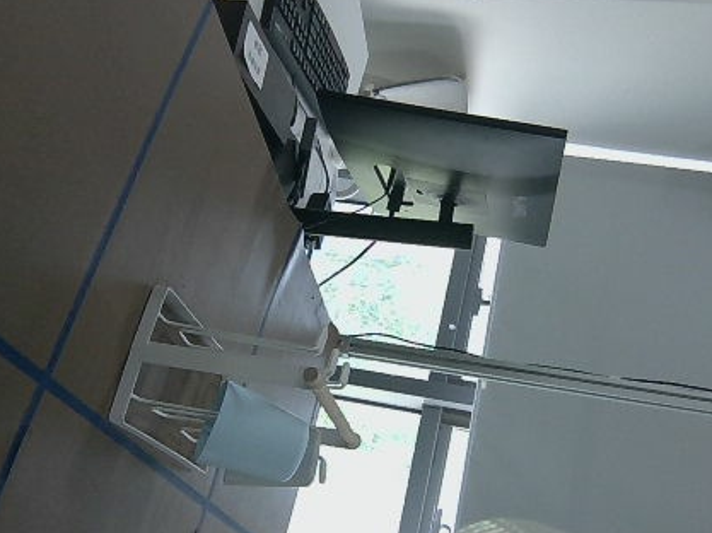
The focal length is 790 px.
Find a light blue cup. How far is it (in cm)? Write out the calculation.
Location: (253, 439)
Opposite edges: (211, 420), (301, 462)
Apparent size = sqrt((301 - 211)^2 + (462 - 420)^2) = 99 px
Actual size ≈ 8.7 cm
Depth = focal length * actual size / apparent size = 790 * 8.7 / 99 = 69.4 cm
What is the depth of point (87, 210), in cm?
61.0
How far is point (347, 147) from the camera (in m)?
1.137
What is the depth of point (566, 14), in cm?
224.2
